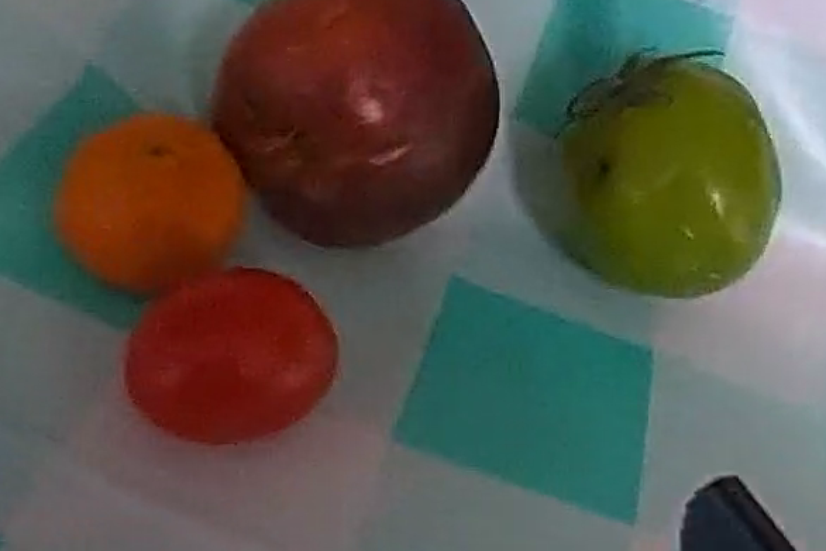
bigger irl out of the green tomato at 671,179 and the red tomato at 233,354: the green tomato
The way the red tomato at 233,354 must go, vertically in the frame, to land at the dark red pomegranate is up.
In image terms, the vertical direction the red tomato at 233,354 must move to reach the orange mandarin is up.
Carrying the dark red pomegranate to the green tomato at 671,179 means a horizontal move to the right in the frame.
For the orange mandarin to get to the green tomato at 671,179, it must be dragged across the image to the right.
